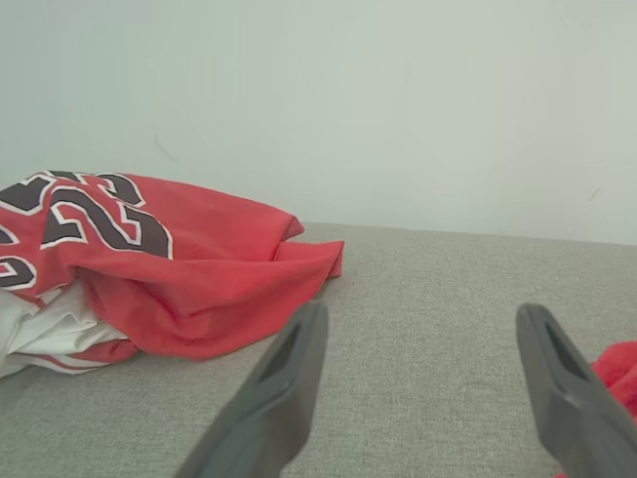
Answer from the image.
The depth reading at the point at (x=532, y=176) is 61.1 cm.
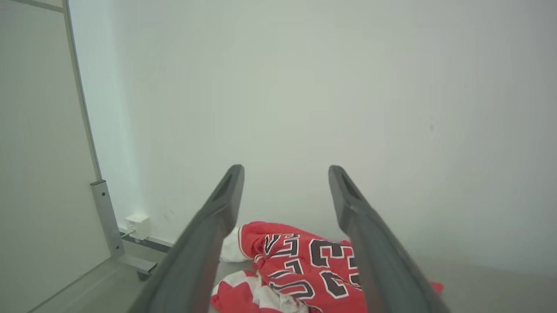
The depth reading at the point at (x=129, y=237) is 90.9 cm.
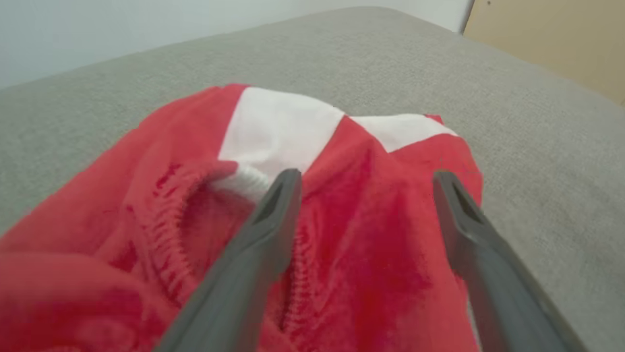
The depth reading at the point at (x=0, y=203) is 15.4 cm.
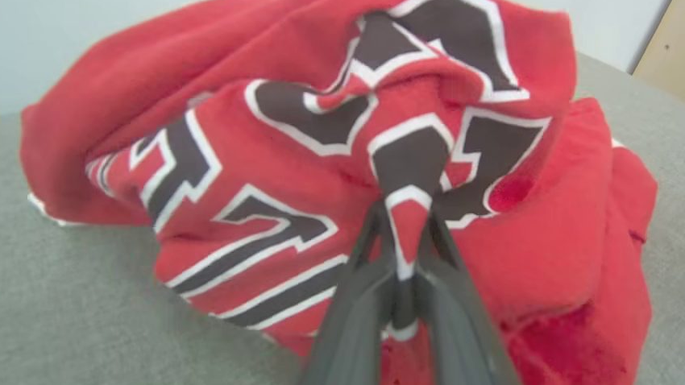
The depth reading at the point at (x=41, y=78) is 42.8 cm.
